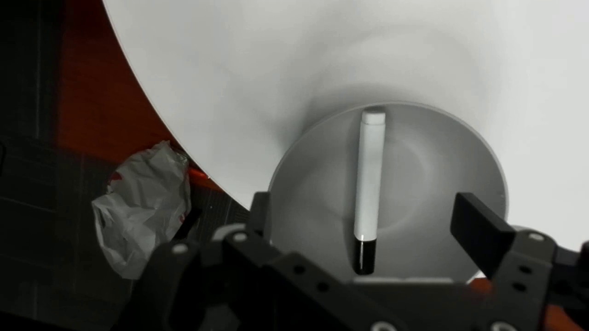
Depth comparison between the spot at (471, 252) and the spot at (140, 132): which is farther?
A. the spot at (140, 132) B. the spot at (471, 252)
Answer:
A
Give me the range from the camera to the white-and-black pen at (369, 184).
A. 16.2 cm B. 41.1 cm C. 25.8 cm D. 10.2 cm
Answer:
C
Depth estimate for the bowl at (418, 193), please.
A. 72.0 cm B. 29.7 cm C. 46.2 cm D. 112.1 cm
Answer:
B
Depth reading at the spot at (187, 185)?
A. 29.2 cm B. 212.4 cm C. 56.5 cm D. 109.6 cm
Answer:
D
